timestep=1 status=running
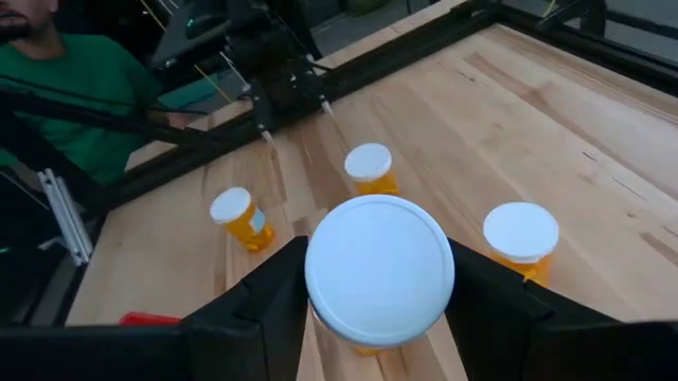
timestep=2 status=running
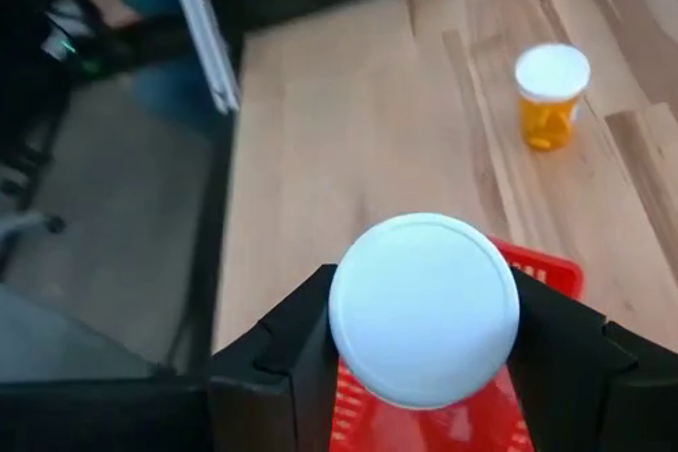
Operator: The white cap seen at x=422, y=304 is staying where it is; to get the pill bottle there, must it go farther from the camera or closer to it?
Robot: closer
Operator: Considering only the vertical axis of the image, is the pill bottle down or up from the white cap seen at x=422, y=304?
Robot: up
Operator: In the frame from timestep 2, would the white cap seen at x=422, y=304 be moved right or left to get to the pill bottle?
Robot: right
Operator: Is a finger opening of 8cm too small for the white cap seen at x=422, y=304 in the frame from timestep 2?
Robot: no
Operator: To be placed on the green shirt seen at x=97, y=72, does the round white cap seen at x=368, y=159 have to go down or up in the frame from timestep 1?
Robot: up
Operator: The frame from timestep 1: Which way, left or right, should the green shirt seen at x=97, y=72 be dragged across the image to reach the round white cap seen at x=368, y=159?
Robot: right
